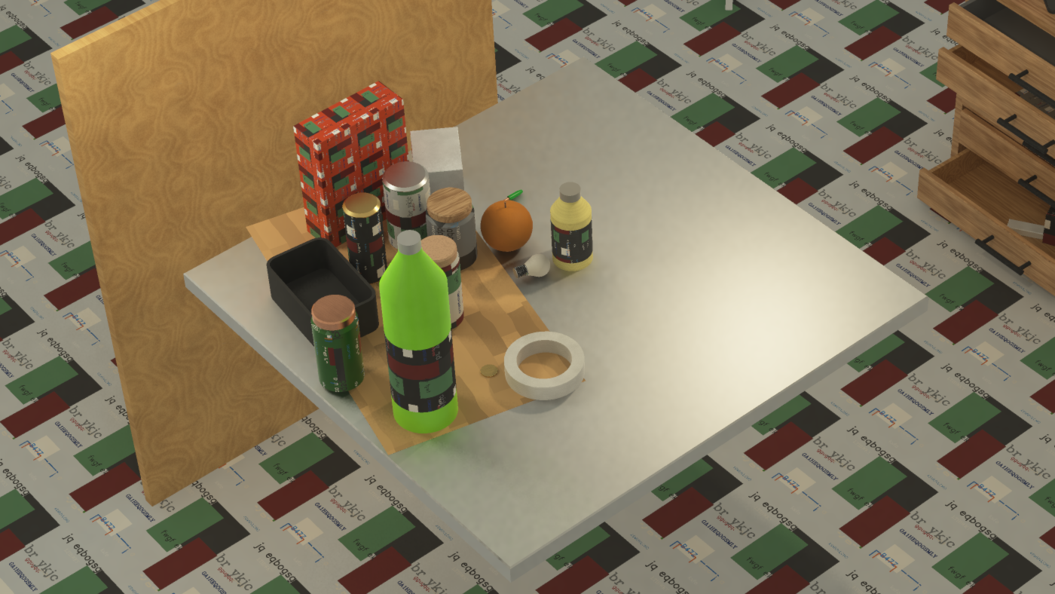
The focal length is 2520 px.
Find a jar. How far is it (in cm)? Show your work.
Position in the image: (337, 343)
Edge pixels: (331, 294), (343, 391)
Size in the image = √((343 − 331)² + (391 − 294)²) = 98 px
Actual size ≈ 13.9 cm
Depth = focal length × actual size ÷ size in the image = 2520 × 13.9 ÷ 98 = 357.4 cm
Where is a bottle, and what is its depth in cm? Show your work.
Position in the image: (418, 338)
Edge pixels: (385, 334), (451, 328)
Size in the image = √((451 − 385)² + (334 − 328)²) = 66 px
Actual size ≈ 8.6 cm
Depth = focal length × actual size ÷ size in the image = 2520 × 8.6 ÷ 66 = 328.4 cm
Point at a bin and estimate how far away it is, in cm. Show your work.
Position in the image: (317, 280)
Edge pixels: (291, 321), (353, 267)
Size in the image = √((353 − 291)² + (321 − 267)²) = 82 px
Actual size ≈ 11.7 cm
Depth = focal length × actual size ÷ size in the image = 2520 × 11.7 ÷ 82 = 359.6 cm
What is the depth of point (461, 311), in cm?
351.1
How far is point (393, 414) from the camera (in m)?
3.399
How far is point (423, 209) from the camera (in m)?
3.594
